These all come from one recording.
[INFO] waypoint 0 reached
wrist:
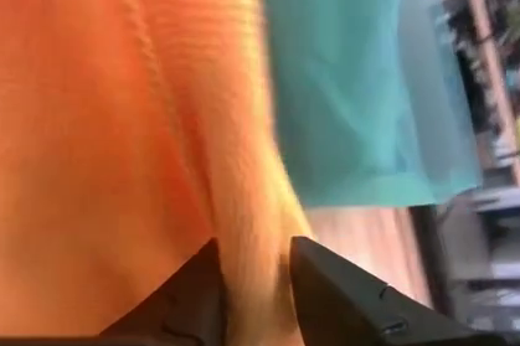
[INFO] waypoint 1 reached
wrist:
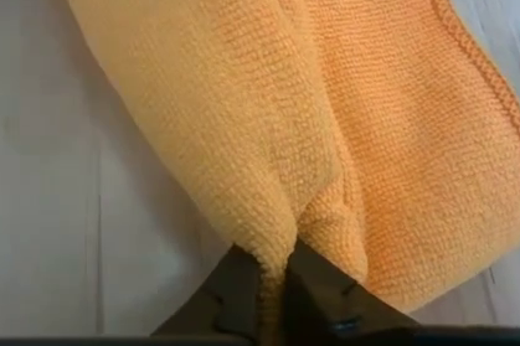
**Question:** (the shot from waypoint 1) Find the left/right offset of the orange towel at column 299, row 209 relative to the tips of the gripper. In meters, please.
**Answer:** 0.009m to the right

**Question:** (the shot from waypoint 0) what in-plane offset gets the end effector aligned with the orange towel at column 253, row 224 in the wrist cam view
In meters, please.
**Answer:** 0.003m to the left and 0.013m up

